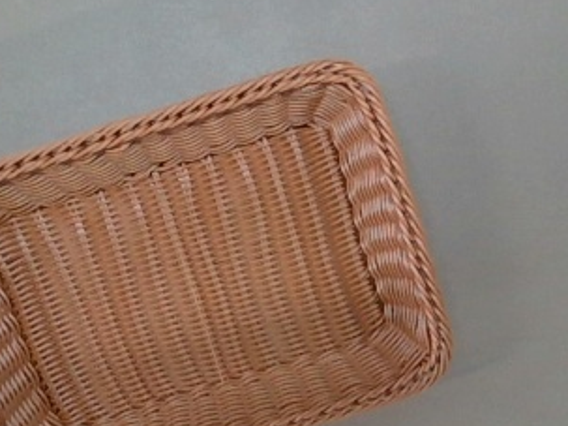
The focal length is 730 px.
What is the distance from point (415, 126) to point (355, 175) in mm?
64

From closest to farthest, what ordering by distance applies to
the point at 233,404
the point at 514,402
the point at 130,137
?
1. the point at 130,137
2. the point at 233,404
3. the point at 514,402

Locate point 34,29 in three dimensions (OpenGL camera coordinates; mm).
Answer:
(-184, 134, -545)

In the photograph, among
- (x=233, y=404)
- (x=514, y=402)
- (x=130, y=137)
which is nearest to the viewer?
(x=130, y=137)

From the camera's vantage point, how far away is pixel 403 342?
1.782 ft

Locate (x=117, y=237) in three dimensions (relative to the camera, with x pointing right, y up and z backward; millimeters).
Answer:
(-127, -19, -553)

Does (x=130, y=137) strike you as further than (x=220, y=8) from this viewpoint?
No

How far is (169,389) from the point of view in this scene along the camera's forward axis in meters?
0.562

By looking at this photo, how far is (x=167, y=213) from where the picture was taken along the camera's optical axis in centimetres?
55.4

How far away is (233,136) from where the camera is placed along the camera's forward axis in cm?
53.7

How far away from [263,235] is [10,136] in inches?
8.02

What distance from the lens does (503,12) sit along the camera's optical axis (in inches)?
22.14

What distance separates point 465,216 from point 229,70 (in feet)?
0.700

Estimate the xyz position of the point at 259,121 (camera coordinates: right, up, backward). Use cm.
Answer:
(-1.8, 6.5, -52.9)

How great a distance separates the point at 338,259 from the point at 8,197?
248mm

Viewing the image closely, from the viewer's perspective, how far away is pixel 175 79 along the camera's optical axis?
55.3cm

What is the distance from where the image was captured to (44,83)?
1.797 ft

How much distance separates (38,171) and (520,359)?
0.395 metres

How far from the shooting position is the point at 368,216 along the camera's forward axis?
0.543 m

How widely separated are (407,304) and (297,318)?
89 millimetres

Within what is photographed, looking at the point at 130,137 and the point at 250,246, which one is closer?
the point at 130,137

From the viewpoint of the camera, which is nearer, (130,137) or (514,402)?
(130,137)

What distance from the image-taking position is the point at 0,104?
54.7 centimetres
